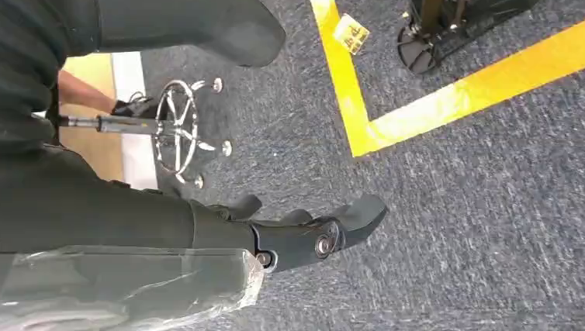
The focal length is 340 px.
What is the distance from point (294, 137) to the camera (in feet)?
2.87

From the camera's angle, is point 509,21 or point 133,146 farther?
point 133,146

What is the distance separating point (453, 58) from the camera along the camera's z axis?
0.58m

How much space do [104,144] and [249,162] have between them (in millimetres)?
767

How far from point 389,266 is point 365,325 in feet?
0.51

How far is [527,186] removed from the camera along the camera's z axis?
51.1cm

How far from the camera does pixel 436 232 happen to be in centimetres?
61.3

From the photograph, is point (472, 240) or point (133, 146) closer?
point (472, 240)

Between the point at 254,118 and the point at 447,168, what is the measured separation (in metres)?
0.58

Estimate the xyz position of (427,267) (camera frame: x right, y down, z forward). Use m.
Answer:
(0.253, 0.190, 0.625)

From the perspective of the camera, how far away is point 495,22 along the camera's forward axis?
1.746 feet

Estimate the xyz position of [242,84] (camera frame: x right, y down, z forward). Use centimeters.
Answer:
(-15.4, -25.1, 103.6)

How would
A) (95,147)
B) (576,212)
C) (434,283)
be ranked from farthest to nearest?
1. (95,147)
2. (434,283)
3. (576,212)

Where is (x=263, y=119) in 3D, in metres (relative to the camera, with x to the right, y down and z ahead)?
(-0.084, -0.132, 0.968)

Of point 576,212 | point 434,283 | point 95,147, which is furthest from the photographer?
point 95,147

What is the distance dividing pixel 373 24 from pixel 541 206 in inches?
17.99

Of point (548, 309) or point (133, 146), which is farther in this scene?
point (133, 146)

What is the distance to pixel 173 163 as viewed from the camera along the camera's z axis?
1360 mm

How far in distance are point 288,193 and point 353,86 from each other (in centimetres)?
33.0

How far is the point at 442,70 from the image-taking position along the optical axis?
1.967ft

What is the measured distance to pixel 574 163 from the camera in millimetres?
472

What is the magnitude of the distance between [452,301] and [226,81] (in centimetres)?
87.8

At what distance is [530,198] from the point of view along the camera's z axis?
20.06 inches
